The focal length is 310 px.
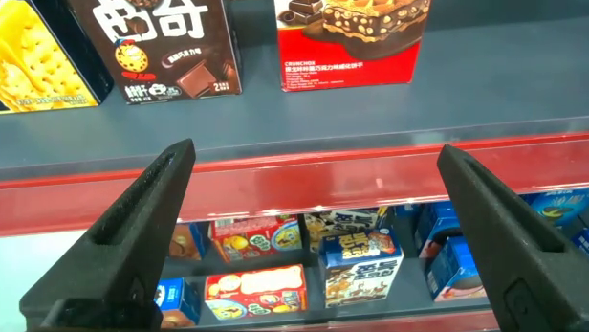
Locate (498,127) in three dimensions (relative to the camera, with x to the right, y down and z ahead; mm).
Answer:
(140, -26, 216)

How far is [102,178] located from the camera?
218 millimetres

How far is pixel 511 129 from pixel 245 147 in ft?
0.599

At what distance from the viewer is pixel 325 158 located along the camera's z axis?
0.712 ft

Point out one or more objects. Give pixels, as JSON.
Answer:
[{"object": "brown cookie box", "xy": [163, 43]}, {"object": "red wafer box", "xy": [353, 38]}]

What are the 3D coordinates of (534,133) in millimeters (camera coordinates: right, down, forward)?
(164, -22, 215)

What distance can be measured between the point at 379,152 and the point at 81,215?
0.220m

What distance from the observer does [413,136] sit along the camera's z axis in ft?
0.713

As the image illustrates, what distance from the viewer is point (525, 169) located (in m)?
0.223

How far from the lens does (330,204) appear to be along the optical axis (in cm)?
23.1

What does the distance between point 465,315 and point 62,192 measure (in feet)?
1.900

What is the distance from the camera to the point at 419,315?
1.676 ft

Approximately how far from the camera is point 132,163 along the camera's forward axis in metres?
0.217

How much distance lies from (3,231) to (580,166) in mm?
419

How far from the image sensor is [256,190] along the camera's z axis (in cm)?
22.4
